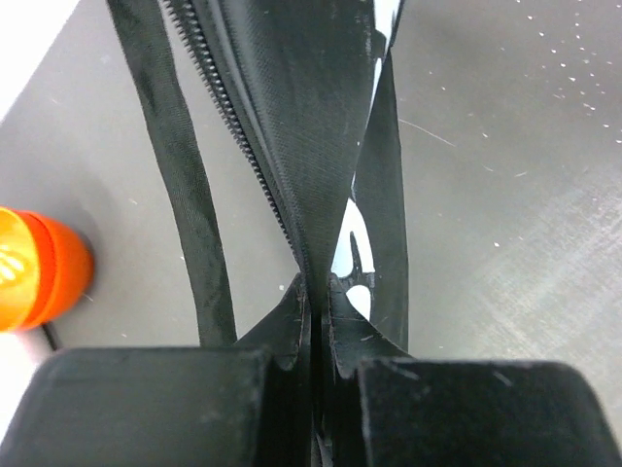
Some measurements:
Question: Depth reading at the spot at pixel (197, 286)?
Answer: 13.8 in

Question: Is the spot at pixel (405, 80) less than 5 in away from where the picture was taken? Write 1 for yes and 0 for no.
Answer: 0

Question: dist the spot at pixel (405, 80) to the spot at pixel (537, 243)?
Answer: 6.1 in

Question: Is distance camera to the spot at pixel (457, 346) smaller than 6 in? Write 1 for yes and 0 for no.
Answer: 0

Question: Could you tell me how far apart the spot at pixel (20, 358) and the spot at pixel (189, 75) really are?
Answer: 12.8 in

Question: Between the spot at pixel (271, 264) and the spot at pixel (197, 286), what's the distance?
Answer: 3.1 in

